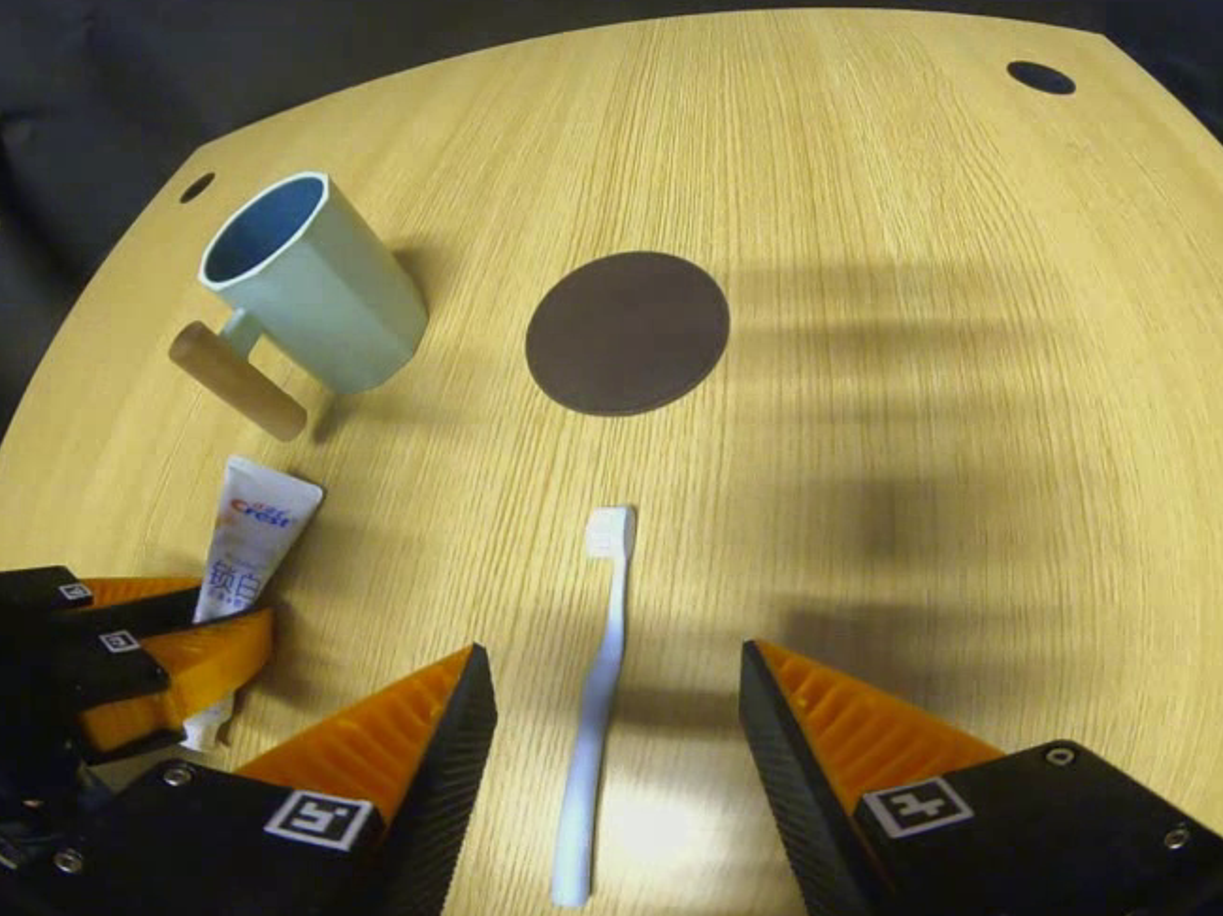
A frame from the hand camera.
Q1. Set the gripper width for the round dark grey coaster: how wide is it (millimeters)? Number only.
A1. 93

Q2. From the camera, how far is the round dark grey coaster (millimeters)? Number only.
A2. 273

